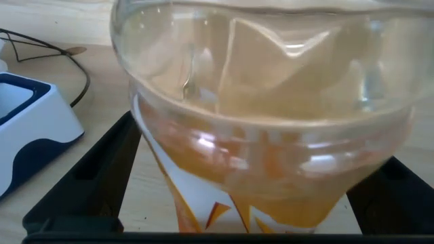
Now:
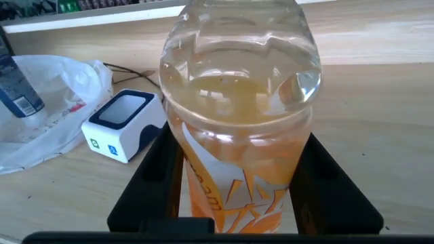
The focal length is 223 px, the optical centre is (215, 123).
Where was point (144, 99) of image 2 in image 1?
[31, 93]
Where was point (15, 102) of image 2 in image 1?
out of view
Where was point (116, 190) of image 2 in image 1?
out of view
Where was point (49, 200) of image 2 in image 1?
out of view
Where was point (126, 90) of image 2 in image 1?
[6, 74]
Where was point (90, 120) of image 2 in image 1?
out of view
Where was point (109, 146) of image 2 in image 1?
out of view
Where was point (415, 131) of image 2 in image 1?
out of view
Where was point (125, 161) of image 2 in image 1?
out of view
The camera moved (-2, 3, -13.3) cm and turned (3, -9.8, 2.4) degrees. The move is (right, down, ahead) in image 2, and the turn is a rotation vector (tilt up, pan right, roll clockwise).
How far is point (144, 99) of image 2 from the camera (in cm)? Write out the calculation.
In image 1: (31, 93)
Lens distortion: small
Corrected for the turn = (31, 93) rotated by (-3, 9.8, -2.4) degrees = (88, 114)
Shift in x = 88 - 144 = -56 px
Pixels from centre = 88 - 215 = -127 px
Depth = (focal length · move right - pixels from centre · move ahead) / shift = (223 · (-2) - (-127) · (-13.3)) / (-56) = (-446 - 1689.1) / (-56) = -2135.1 / (-56) = 38.1 cm
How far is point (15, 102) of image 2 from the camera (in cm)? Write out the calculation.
In image 1: out of view, so can't triangulate
Estimated depth ≈ 46.6 cm
